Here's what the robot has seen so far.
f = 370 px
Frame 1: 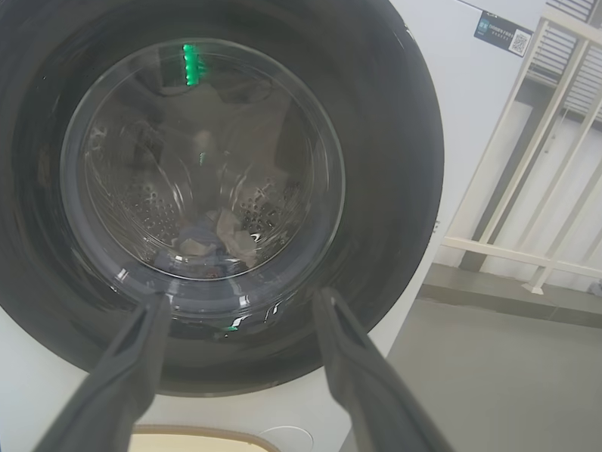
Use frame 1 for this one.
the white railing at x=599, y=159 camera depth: 166.7 cm.
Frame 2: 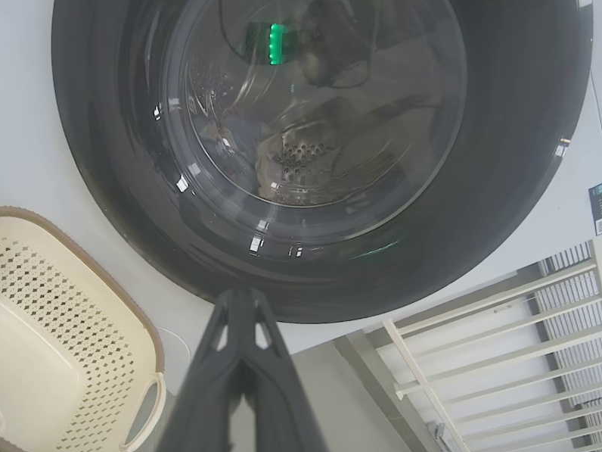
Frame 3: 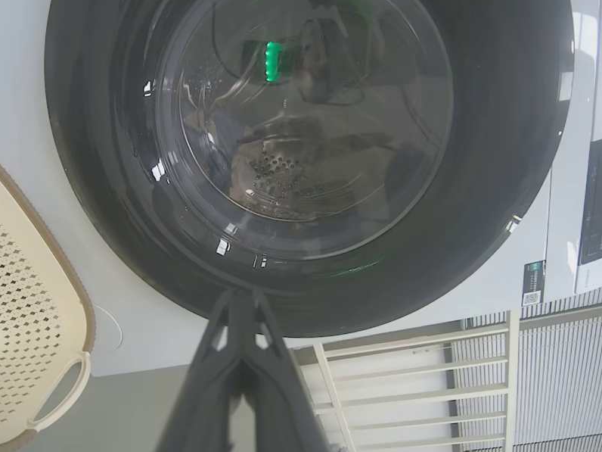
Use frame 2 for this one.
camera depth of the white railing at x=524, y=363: 178.6 cm.
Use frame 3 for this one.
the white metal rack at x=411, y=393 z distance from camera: 183.8 cm.
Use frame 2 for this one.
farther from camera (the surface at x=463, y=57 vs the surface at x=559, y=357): The surface at x=559, y=357.
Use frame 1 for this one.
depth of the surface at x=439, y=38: 39.1 cm.
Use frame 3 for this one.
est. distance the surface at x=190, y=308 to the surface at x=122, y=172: 18.2 cm.
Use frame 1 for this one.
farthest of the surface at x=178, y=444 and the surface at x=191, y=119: The surface at x=178, y=444.
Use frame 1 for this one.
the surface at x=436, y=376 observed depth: 103.6 cm.
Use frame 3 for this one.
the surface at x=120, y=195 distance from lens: 37.8 cm.
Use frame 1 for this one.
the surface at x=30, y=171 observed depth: 32.4 cm.
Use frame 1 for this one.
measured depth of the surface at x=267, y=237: 43.6 cm.
